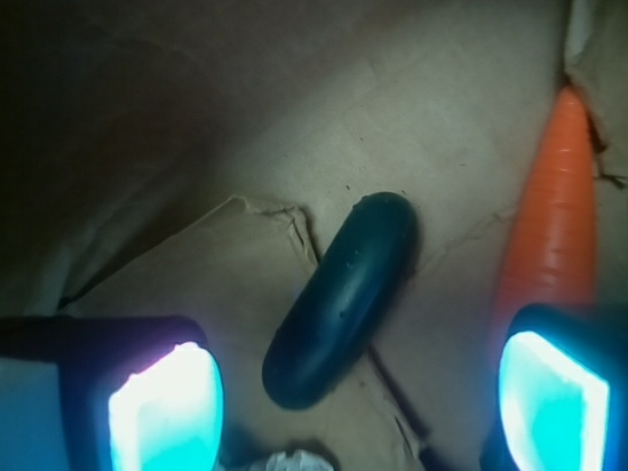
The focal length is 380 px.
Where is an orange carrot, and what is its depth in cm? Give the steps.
Location: (547, 268)
Edge pixels: (515, 223), (594, 239)
Size in the image = sqrt((594 - 515)**2 + (239 - 223)**2) = 81 px
Real size ~ 2.3 cm
Depth = focal length * real size / size in the image = 380 * 2.3 / 81 = 10.8 cm
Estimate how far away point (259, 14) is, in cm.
10.4
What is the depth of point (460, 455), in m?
0.124
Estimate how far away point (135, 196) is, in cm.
12.7
